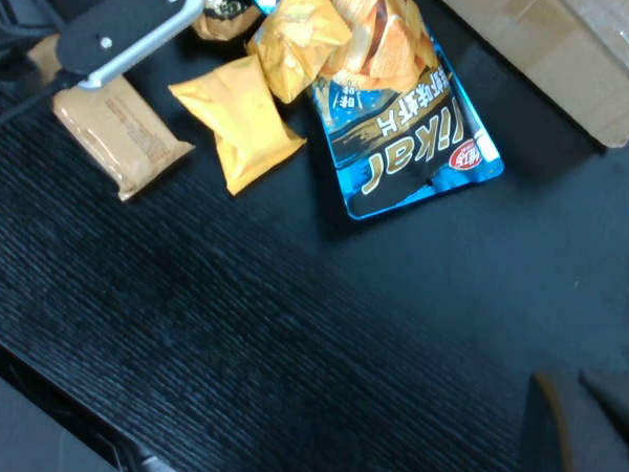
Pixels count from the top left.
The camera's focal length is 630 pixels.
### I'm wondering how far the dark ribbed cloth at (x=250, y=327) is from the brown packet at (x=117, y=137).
Close to 6.6in.

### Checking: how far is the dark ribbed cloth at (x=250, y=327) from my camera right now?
Close to 18.4in.

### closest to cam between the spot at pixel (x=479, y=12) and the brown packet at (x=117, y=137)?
That's the brown packet at (x=117, y=137).

